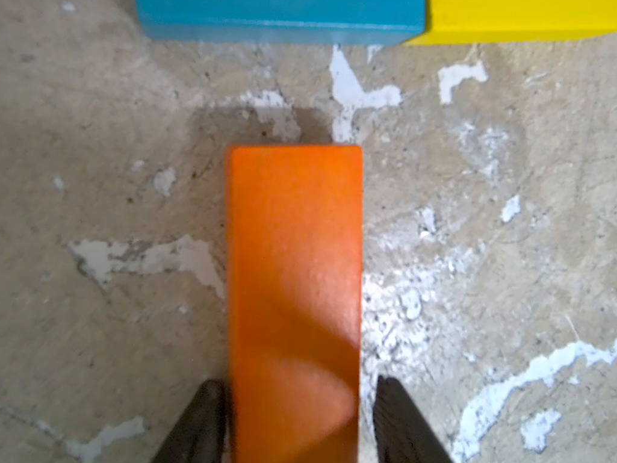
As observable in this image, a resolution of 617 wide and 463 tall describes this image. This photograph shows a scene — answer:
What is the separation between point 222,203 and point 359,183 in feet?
0.106

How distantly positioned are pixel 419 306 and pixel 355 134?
0.049 meters

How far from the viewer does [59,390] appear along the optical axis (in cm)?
9.2

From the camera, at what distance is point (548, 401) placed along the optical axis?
138 mm

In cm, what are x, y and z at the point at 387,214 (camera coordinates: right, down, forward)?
(2.1, -0.5, 10.8)

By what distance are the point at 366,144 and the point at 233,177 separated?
40 mm

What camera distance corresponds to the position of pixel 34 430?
93mm

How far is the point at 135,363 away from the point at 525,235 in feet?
0.364

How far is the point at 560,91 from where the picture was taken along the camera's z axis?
0.382 feet

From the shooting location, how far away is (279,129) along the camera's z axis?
94 mm

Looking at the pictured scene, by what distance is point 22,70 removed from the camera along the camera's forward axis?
7.7 centimetres

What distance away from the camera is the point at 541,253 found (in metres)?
0.126

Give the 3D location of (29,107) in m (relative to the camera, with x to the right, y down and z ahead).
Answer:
(-0.056, -0.024, 0.078)

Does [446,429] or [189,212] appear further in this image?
[446,429]

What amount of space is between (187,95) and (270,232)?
35 mm

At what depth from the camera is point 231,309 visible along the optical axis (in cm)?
8.8

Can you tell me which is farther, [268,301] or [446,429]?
[446,429]

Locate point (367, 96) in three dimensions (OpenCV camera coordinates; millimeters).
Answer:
(15, -32, 99)

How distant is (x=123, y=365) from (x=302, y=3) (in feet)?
0.273

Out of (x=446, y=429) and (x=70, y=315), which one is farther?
(x=446, y=429)

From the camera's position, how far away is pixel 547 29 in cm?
9.4
